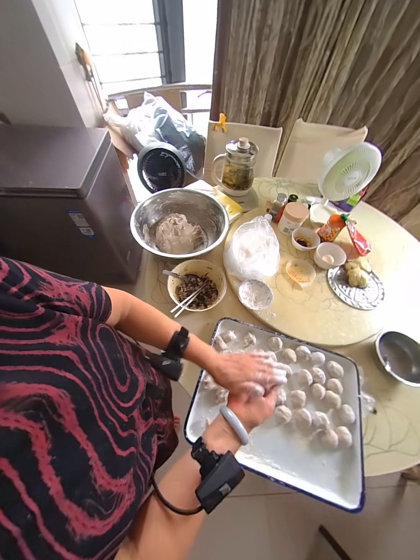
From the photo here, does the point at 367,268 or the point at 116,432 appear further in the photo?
the point at 367,268

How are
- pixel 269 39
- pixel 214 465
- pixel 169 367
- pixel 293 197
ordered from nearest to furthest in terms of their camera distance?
pixel 214 465 → pixel 169 367 → pixel 293 197 → pixel 269 39

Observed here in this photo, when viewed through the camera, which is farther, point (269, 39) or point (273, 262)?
point (269, 39)

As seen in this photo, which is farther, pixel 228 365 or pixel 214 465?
pixel 228 365

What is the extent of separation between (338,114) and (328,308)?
1533mm

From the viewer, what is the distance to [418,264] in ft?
2.846

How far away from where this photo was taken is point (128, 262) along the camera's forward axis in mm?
1592

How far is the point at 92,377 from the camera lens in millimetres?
232

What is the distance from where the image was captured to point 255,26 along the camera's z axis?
4.036ft

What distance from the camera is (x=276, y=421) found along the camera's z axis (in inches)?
21.35

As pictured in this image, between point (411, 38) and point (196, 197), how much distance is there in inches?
60.64

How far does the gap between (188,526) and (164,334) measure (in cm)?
27.5

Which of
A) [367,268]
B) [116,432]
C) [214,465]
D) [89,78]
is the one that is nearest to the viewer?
[116,432]

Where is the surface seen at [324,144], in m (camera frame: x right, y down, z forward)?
(0.768, -0.906, 1.297)

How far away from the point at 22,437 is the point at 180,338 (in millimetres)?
264

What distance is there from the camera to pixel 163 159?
1024 millimetres

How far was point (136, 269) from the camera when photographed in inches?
64.37

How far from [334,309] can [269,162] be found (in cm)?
111.0

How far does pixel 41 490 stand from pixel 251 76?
6.870ft

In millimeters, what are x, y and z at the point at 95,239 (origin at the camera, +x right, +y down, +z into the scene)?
(-648, -230, 1097)

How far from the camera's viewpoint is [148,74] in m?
1.386

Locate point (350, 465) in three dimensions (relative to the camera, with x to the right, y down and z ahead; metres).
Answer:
(0.367, 0.483, 0.506)

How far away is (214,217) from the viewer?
879mm
